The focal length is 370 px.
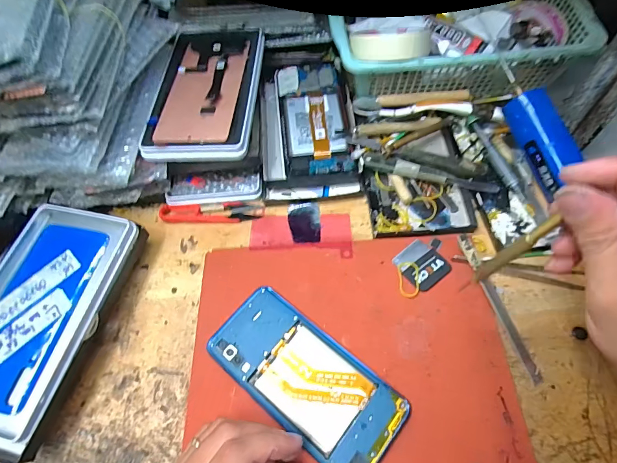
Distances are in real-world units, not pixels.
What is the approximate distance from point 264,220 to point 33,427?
9.48 inches

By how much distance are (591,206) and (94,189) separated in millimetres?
378

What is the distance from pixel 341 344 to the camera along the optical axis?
1.005 ft

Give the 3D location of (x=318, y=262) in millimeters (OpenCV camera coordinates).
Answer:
(9, 29, 343)

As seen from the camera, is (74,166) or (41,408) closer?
(41,408)

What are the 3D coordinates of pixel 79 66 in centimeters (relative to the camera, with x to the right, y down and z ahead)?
(-17.5, -12.6, 28.1)

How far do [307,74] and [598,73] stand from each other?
277mm

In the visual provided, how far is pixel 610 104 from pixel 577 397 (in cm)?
25.3

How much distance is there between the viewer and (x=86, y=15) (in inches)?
12.04

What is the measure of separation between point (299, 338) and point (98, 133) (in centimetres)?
24.3

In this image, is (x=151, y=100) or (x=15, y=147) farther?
(x=151, y=100)

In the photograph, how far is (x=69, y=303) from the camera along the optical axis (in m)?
0.311

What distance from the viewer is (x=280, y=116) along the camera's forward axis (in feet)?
1.338

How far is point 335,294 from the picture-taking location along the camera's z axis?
1.076ft

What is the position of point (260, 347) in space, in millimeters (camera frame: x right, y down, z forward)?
(-39, 95, 303)

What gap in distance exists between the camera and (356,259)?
0.343 m

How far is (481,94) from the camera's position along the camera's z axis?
16.28 inches

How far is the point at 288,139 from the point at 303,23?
147 millimetres

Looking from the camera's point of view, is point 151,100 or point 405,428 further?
point 151,100

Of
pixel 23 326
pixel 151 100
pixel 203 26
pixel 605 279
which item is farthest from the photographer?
pixel 203 26

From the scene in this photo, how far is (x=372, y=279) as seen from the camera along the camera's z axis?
0.333 m

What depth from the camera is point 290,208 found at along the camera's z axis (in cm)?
37.8

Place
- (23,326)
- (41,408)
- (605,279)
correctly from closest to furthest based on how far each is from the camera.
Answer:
1. (605,279)
2. (41,408)
3. (23,326)
